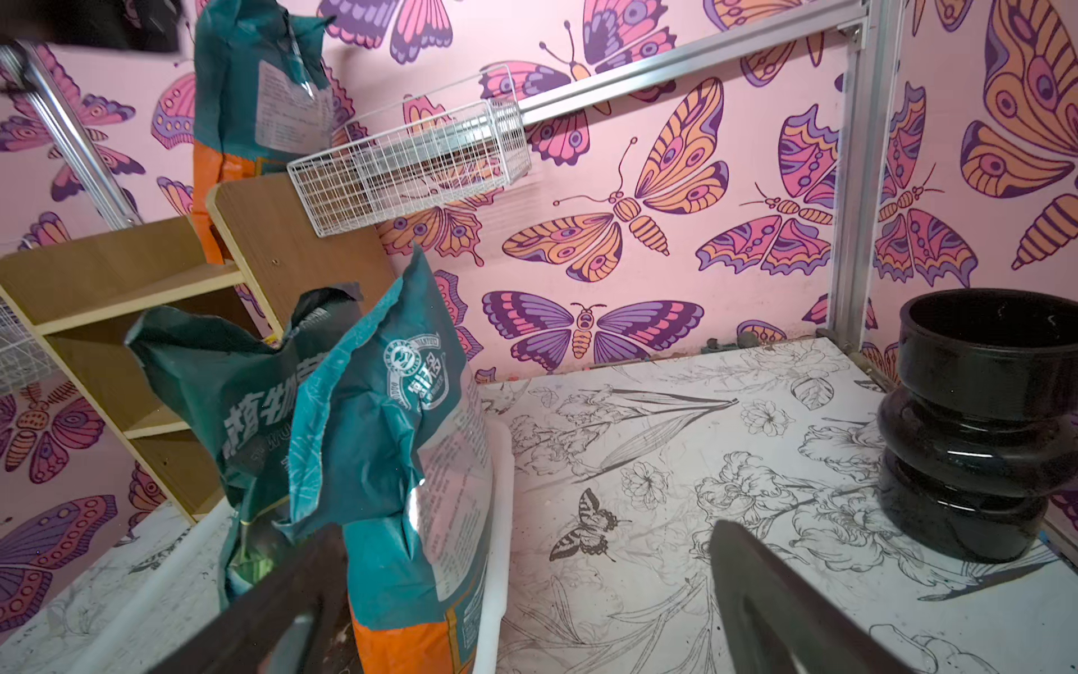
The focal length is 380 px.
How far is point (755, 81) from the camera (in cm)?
50.0
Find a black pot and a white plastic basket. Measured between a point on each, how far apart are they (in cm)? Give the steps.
Black pot: pixel (974, 422), depth ~ 26.8 cm
White plastic basket: pixel (455, 155), depth ~ 58.4 cm
Difference across the image ~ 53.2 cm
Depth difference = 58.4 - 26.8 = 31.6 cm
Straight-line distance = sqrt(difference across the image**2 + depth difference**2) = sqrt(53.2**2 + 31.6**2) = 61.9 cm
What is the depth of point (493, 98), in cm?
55.6
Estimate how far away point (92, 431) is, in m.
0.64
